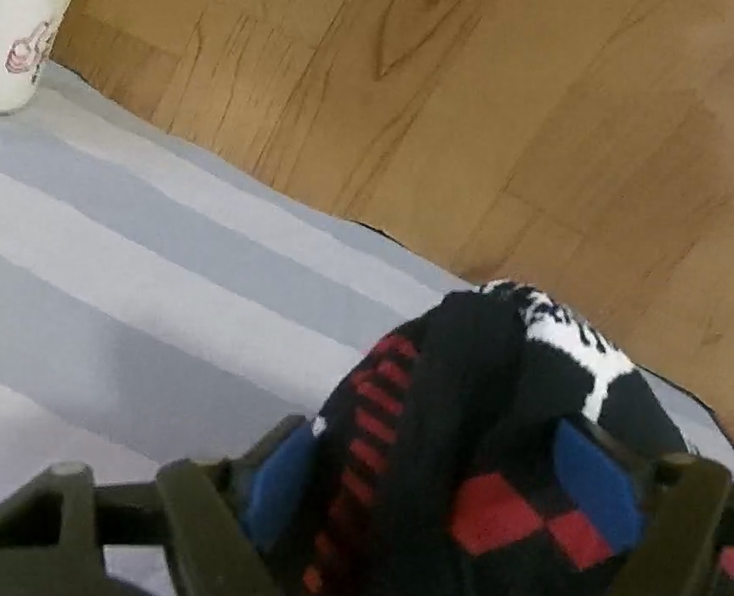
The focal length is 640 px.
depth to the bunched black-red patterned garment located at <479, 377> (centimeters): 14.1
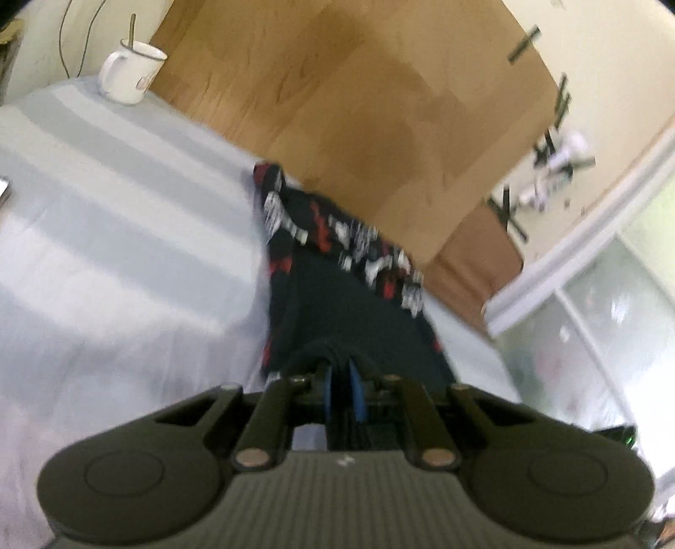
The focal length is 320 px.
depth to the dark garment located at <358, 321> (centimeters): 37.6
